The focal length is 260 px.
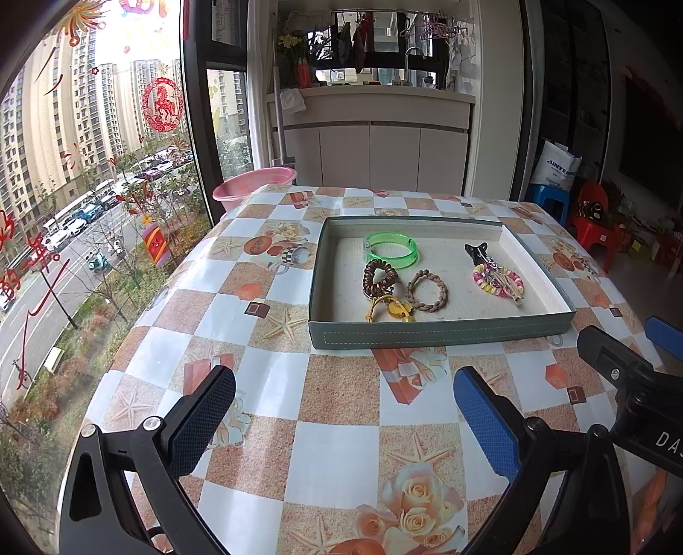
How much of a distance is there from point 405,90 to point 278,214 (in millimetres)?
1200

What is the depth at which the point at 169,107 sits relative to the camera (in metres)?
0.687

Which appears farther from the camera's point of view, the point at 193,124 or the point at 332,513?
the point at 193,124

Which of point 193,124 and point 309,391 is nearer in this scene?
point 309,391

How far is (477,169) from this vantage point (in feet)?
4.010

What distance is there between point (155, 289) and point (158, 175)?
17.47 inches

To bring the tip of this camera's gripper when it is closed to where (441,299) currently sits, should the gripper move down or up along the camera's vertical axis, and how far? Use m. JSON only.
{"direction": "up", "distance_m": 0.027}

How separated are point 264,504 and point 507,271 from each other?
366 mm

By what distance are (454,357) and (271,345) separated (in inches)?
6.79

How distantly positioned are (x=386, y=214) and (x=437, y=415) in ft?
1.192

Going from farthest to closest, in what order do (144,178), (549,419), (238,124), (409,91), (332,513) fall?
(238,124)
(409,91)
(144,178)
(549,419)
(332,513)

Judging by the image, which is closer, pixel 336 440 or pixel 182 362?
pixel 336 440

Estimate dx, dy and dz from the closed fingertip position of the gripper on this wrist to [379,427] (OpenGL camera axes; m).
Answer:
(0.027, -0.067, -0.048)

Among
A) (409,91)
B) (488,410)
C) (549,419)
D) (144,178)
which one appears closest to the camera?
(488,410)

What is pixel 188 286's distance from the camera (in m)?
0.295

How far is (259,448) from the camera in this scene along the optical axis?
0.540 ft

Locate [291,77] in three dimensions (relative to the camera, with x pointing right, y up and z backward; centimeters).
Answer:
(-31.8, 128.2, -116.4)

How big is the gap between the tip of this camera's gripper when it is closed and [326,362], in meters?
0.102

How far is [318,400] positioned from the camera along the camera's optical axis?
0.653 ft

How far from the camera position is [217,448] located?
16.0 cm

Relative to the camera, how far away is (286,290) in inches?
11.88

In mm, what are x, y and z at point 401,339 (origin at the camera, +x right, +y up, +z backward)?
(50, -41, -226)

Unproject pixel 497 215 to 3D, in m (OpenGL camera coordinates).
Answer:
(0.316, 0.158, -0.462)

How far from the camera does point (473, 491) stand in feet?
0.426

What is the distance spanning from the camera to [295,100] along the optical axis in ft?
3.775

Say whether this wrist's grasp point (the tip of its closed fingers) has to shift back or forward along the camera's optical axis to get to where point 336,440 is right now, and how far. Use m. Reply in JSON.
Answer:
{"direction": "forward", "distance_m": 0.042}

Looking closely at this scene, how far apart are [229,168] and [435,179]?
3.957 feet
